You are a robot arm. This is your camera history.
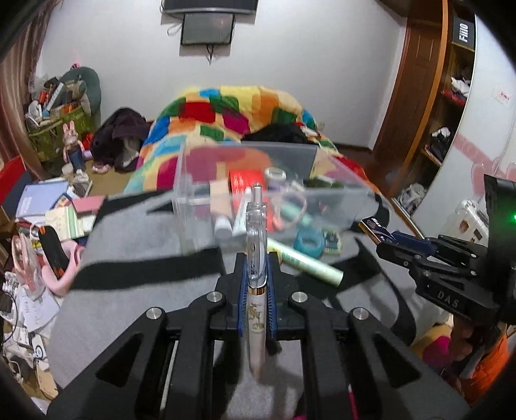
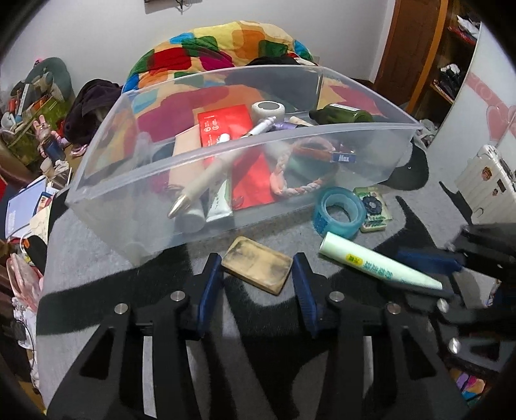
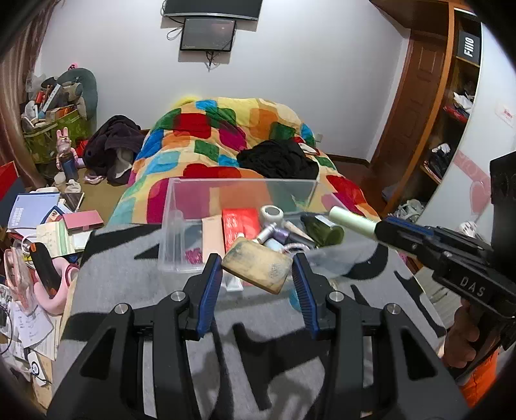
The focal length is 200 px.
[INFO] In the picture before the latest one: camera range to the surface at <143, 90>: 15.7 cm
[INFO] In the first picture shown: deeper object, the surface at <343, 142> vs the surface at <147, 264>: The surface at <343, 142>
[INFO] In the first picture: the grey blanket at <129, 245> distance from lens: 20.2 cm
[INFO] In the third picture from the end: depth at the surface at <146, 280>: 17.4 cm
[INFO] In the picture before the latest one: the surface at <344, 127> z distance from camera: 9.8 cm
